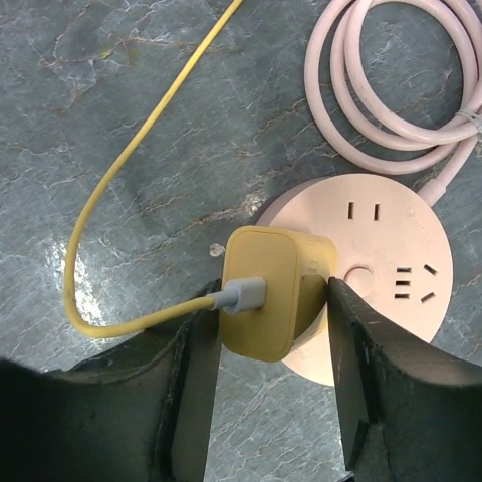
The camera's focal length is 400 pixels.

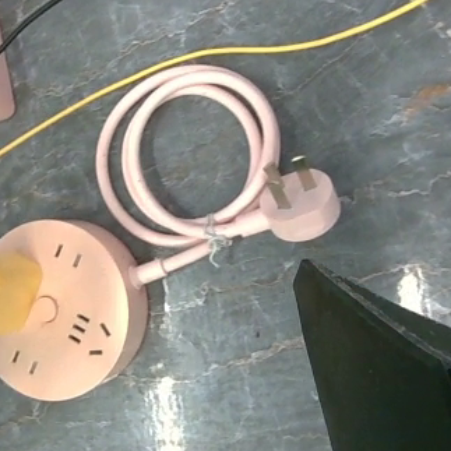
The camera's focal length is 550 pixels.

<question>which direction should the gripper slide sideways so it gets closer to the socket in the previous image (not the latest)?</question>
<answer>right</answer>
